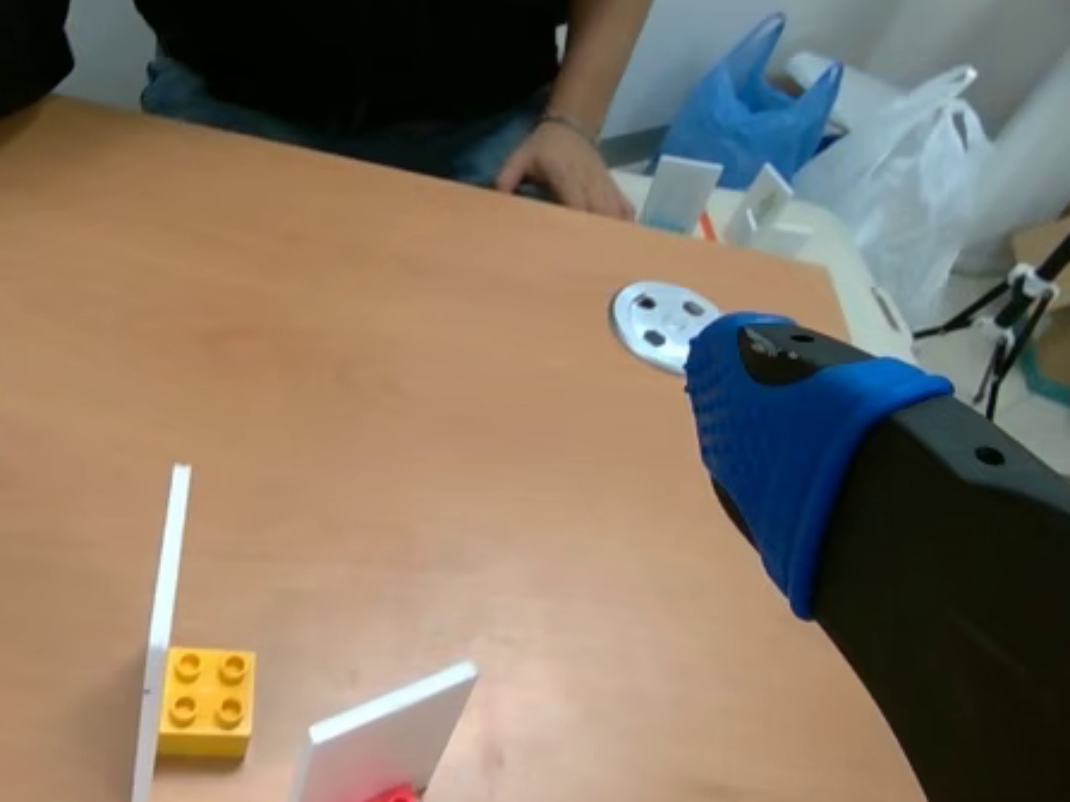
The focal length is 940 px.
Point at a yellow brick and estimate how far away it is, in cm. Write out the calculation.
Position in the image: (207, 695)
Endpoints: (203, 758), (210, 650)
Span in the image = sqrt((210 - 203)^2 + (758 - 650)^2) = 108 px
Real span: about 3.6 cm
Depth = focal length * real span / span in the image = 940 * 3.6 / 108 = 31.3 cm
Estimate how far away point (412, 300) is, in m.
0.53
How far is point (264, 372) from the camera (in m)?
0.47
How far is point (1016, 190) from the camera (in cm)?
191.6
